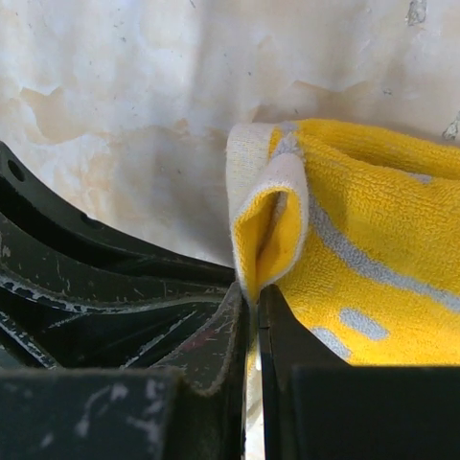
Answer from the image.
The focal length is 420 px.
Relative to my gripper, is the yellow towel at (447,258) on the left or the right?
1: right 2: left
1

